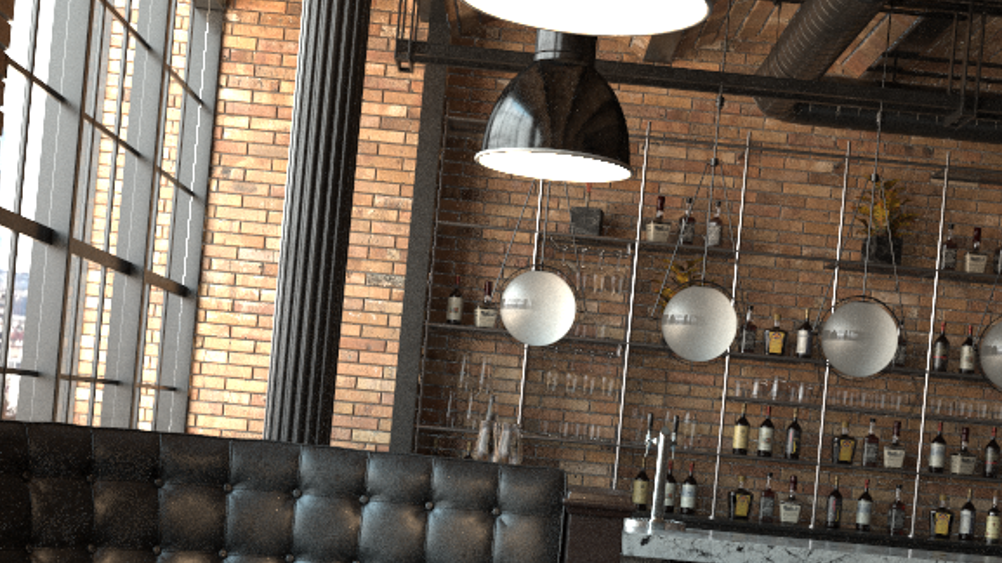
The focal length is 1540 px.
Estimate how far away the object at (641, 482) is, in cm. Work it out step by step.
Endpoints: (646, 458), (646, 511)
Real size ≈ 30.1 cm
Size in the image = 511 - 458 = 53 px
Distance from the camera = focal length × real size / size in the image = 1540 × 30.1 / 53 = 874.6 cm
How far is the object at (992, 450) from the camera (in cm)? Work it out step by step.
Endpoints: (993, 428), (992, 478)
Real size ≈ 28.5 cm
Size in the image = √((993 - 992)² + (478 - 428)²) = 50 px
Distance from the camera = focal length × real size / size in the image = 1540 × 28.5 / 50 = 877.8 cm
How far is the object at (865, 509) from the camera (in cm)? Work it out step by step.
Endpoints: (867, 479), (862, 532)
Real size ≈ 30.1 cm
Size in the image = √((867 - 862)² + (532 - 479)²) = 53 px
Distance from the camera = focal length × real size / size in the image = 1540 × 30.1 / 53 = 874.6 cm
